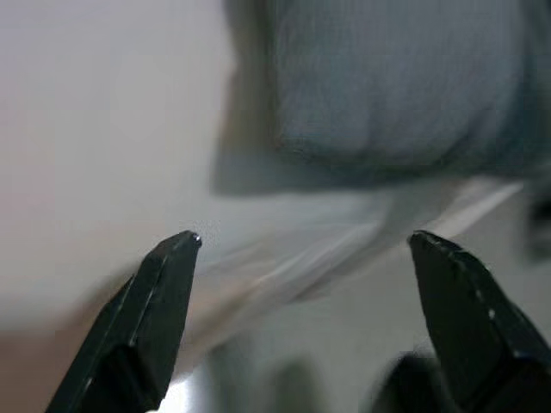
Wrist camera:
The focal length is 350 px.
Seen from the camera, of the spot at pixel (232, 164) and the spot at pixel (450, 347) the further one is the spot at pixel (232, 164).
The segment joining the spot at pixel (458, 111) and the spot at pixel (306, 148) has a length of 0.08 m.
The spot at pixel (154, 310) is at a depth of 0.08 m.
